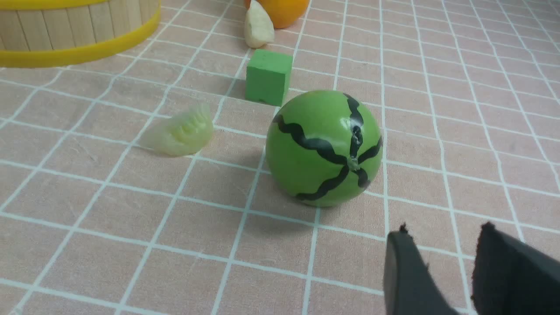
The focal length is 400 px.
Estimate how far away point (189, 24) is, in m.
0.46
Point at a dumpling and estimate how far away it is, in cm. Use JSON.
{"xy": [181, 131], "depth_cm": 29.2}
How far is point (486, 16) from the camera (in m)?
0.59
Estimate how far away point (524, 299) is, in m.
0.08
